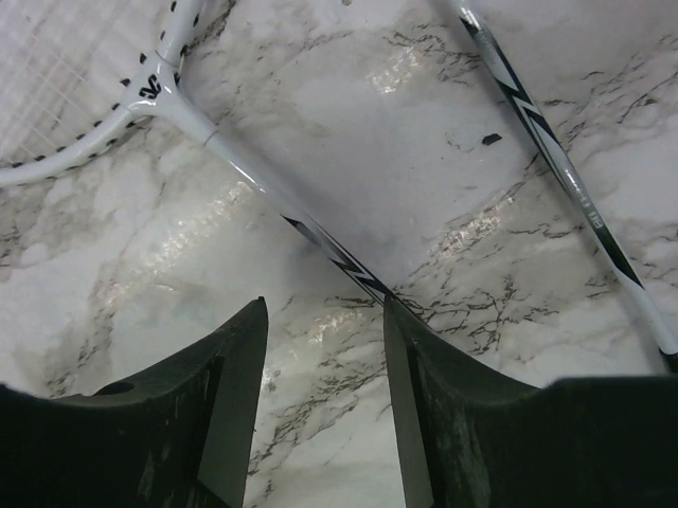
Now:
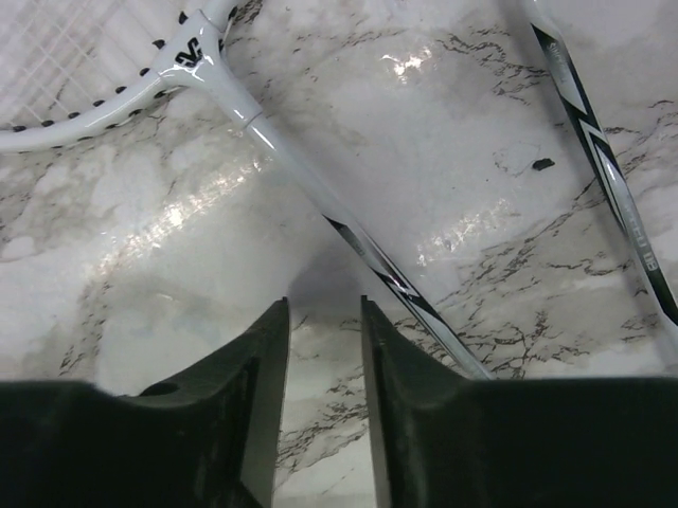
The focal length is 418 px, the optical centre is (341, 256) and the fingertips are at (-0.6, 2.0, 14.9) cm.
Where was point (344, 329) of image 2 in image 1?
[328, 306]
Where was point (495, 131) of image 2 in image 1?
[444, 113]
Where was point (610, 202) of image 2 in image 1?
[552, 167]
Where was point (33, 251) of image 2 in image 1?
[47, 256]
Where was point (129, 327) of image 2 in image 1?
[136, 318]
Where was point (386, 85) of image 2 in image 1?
[341, 80]
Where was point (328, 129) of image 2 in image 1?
[294, 125]
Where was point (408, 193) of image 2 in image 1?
[372, 175]
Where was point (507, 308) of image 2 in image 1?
[476, 275]
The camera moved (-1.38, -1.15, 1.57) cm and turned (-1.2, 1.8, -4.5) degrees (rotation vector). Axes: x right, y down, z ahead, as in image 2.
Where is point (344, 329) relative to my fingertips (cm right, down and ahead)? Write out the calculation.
In image 1: (328, 306)
Lens distortion: small
Corrected for the turn = (328, 306) rotated by (1.2, -1.8, 4.5) degrees = (311, 296)
Disparity in x = 311 - 344 = -33 px
Pixels from centre = 311 - 341 = -30 px
Depth = (focal length * move right - pixels from centre * move ahead) / disparity = (418 * (-1.38) - (-30) * 1.57) / (-33) = (-576.84 - (-47.1)) / (-33) = -529.74 / (-33) = 16.1 cm
Right of the camera = (x - centre x) * depth / focal length = (344 - 341) * 16.1 / 418 = 0.1 cm
Down from the camera = (y - centre y) * depth / focal length = (329 - 256) * 16.1 / 418 = 2.8 cm
Offset = (right, down, depth) - fingertips = (0.1, 2.8, 16.1) - (-0.6, 2.0, 14.9) = (0.7, 0.8, 1.2) cm
Between the fingers? maybe
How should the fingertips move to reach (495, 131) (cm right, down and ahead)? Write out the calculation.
In image 1: (444, 113)
Lens distortion: small
Corrected for the turn = (444, 113) rotated by (1.2, -1.8, 4.5) degrees = (442, 112)
Disparity in x = 442 - 495 = -53 px
Pixels from centre = 442 - 341 = 101 px
Depth = (focal length * move right - pixels from centre * move ahead) / disparity = (418 * (-1.38) - 101 * 1.57) / (-53) = (-576.84 - 158.57) / (-53) = -735.41 / (-53) = 13.9 cm
Right of the camera = (x - centre x) * depth / focal length = (495 - 341) * 13.9 / 418 = 5.1 cm
Down from the camera = (y - centre y) * depth / focal length = (131 - 256) * 13.9 / 418 = -4.2 cm
Offset = (right, down, depth) - fingertips = (5.1, -4.2, 13.9) - (-0.6, 2.0, 14.9) = (5.7, -6.2, -1.0) cm
Between the fingers? no
